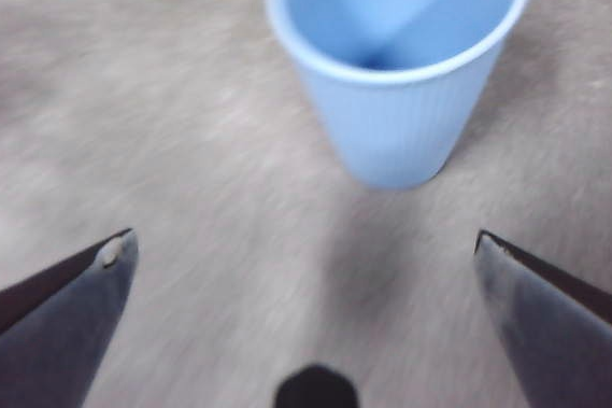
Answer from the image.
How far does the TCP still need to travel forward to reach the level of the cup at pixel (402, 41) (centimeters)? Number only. 10.6
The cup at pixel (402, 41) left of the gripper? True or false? False.
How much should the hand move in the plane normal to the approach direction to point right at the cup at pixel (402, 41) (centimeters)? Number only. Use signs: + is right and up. (4.3, 3.8)
